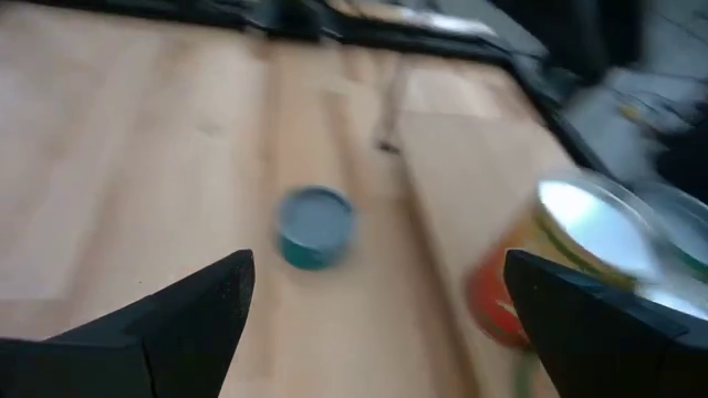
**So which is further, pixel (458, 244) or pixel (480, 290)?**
pixel (458, 244)

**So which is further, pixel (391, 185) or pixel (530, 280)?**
pixel (391, 185)

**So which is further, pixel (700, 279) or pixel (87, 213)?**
pixel (87, 213)

